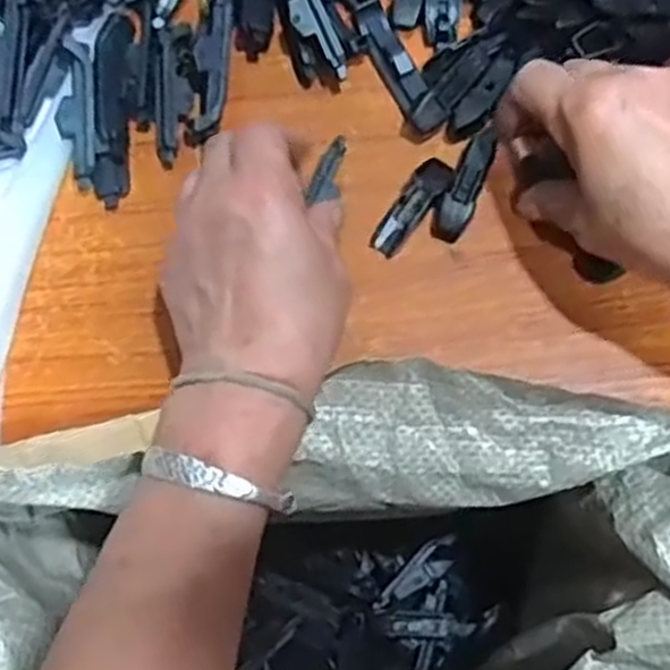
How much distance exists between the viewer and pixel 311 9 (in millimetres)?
434

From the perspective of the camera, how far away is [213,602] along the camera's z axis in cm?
31.2

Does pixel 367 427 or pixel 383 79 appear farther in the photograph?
pixel 383 79

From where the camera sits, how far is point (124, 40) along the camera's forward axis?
1.510ft

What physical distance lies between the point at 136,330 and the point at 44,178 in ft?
0.309

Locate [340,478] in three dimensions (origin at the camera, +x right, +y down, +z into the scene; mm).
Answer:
(3, 69, 416)

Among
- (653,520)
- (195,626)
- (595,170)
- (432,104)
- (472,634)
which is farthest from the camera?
(472,634)

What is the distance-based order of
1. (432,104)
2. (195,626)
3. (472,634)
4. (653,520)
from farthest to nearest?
1. (472,634)
2. (432,104)
3. (653,520)
4. (195,626)

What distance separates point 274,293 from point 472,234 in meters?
0.129

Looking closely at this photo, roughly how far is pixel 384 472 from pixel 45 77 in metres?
0.266

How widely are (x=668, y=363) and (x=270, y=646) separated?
0.353m

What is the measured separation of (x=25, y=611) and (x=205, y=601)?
189mm

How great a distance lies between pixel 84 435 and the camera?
1.269 ft

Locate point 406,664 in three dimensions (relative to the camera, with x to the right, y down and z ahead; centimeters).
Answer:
(5.1, 23.4, 61.9)

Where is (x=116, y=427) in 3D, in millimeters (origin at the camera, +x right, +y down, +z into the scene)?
(-97, 41, 392)

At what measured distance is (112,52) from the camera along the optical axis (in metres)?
0.451

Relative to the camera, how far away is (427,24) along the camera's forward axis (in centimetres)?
45.2

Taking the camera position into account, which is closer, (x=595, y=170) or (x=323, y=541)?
(x=595, y=170)

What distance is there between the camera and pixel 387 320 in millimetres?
420

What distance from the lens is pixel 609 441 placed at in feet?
1.284

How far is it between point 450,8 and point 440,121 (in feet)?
0.206

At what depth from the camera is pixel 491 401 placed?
0.396 m
